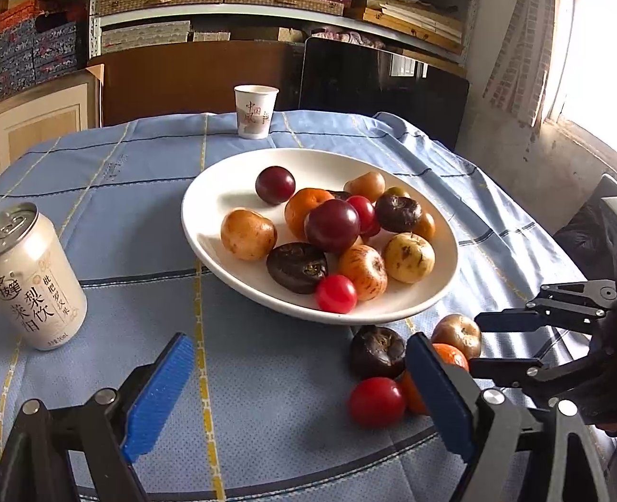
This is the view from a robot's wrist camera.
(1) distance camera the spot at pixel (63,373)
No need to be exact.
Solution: 13 cm
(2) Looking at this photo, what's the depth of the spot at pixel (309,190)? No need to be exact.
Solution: 25 cm
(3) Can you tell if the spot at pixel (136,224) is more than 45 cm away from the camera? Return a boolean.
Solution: false
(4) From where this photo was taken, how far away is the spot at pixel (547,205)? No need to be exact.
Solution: 109 cm
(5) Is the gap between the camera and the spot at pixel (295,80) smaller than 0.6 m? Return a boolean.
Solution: false
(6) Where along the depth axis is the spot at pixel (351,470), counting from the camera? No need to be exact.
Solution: 13 cm
